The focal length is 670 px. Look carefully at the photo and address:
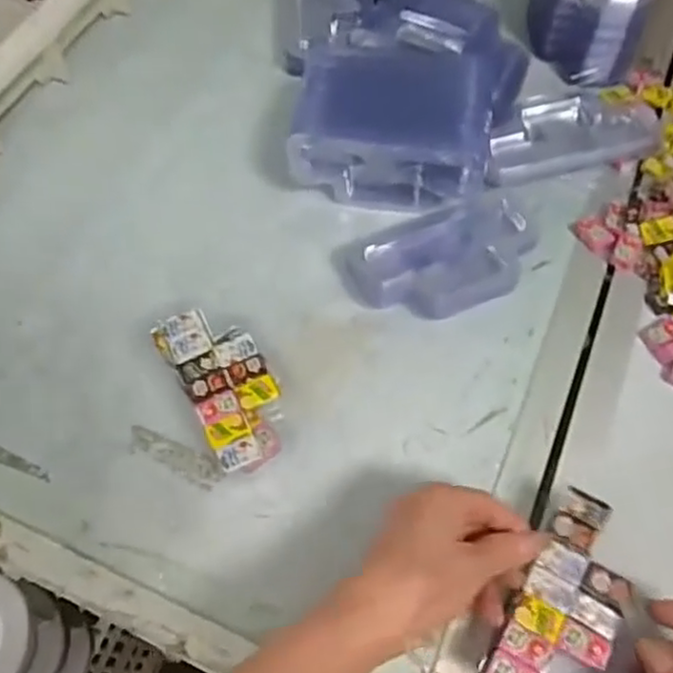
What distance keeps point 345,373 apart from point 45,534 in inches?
8.51

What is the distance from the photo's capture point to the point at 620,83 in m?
0.598

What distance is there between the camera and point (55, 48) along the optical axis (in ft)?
1.938

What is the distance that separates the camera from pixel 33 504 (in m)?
0.416

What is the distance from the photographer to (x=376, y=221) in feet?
1.715

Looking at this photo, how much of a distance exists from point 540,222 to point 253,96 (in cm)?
26.7

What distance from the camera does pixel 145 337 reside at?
1.578 feet

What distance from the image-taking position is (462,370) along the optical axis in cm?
46.7

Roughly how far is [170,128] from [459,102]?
24.6cm

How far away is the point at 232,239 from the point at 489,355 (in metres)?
0.213

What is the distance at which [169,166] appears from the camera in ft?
1.818

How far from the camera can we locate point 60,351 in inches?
18.76

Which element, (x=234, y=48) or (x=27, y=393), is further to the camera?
(x=234, y=48)

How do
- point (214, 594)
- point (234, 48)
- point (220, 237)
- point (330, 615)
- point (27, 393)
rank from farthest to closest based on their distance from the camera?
point (234, 48), point (220, 237), point (27, 393), point (214, 594), point (330, 615)

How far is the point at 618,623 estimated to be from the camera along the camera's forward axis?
1.151 ft

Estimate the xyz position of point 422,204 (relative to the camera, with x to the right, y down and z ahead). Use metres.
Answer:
(0.066, -0.101, 0.522)

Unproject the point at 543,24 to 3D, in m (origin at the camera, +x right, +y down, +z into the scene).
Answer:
(0.184, -0.278, 0.613)

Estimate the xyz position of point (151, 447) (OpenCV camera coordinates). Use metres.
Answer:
(-0.123, 0.073, 0.439)

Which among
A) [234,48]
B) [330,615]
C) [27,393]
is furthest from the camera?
[234,48]

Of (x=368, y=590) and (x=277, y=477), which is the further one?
(x=277, y=477)

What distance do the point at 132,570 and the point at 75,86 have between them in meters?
0.446

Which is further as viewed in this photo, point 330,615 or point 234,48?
point 234,48

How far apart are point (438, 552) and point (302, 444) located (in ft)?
0.431
